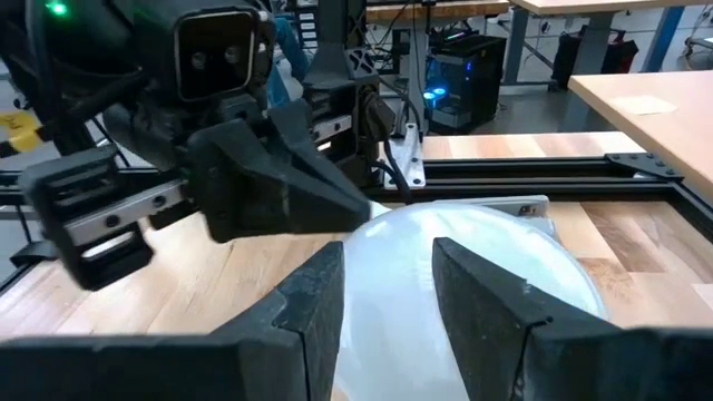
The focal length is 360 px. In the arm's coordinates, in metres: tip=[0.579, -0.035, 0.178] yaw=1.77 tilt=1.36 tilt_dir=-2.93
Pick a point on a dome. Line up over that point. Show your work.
Dome: pixel (392, 284)
Where the gripper would land: (391, 310)
Gap right in the picture ≈ 0.001 m
Gap up in the picture ≈ 0.008 m
Picture right, in the arm's axes = (cos(yaw), sin(yaw)) = (cos(1.77), sin(1.77)) = (-0.198, 0.980)
Picture up, in the arm's axes = (-sin(yaw), cos(yaw)) = (-0.980, -0.198)
Move = gap right × picture right + gap up × picture up = 0.001 × (-0.198, 0.980) + 0.008 × (-0.980, -0.198) = (-0.008, -0.001) m
New position = tip + move = (0.579, -0.035) + (-0.008, -0.001) = (0.571, -0.036) m
Distance to move = √((-0.008)² + (-0.001)²) = 0.008 m
Lined up to begin with (within 0.02 m)? 0.008 < 0.02, so yes
